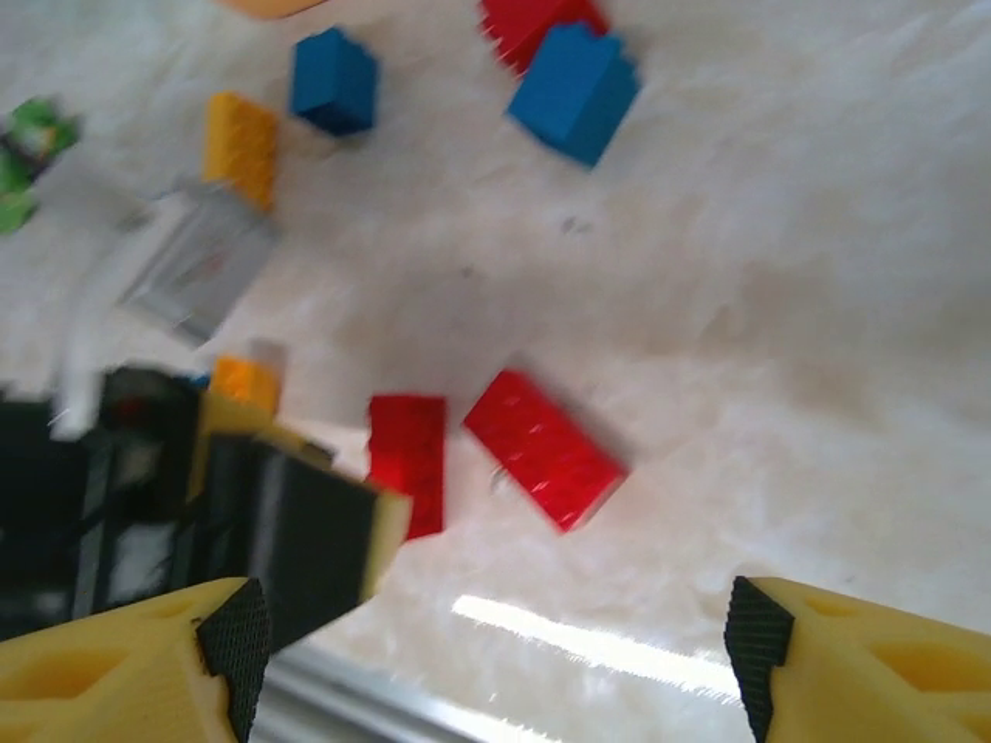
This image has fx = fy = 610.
<question>Turn the picture a quarter turn counterclockwise: would the yellow brick at 242,130 be below or above the blue brick at 576,93? Return JSON.</question>
<answer>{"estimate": "below"}</answer>
<question>If the blue brick at 576,93 is towed to the right on screen, is it being pulled toward the yellow brick at 242,130? Return JSON.</question>
<answer>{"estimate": "no"}</answer>
<question>Someone says the blue brick at 576,93 is nearer to the camera than the yellow brick at 242,130. Are they right? Return JSON.</question>
<answer>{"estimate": "yes"}</answer>
<question>Would a stick that only spans the distance from the camera to the blue brick at 576,93 be long enough to touch the yellow brick at 242,130 from the camera? Return JSON.</question>
<answer>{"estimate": "no"}</answer>
